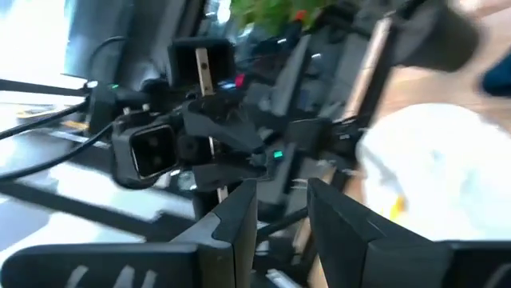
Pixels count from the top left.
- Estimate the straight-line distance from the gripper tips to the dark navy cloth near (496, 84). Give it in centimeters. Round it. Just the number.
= 35
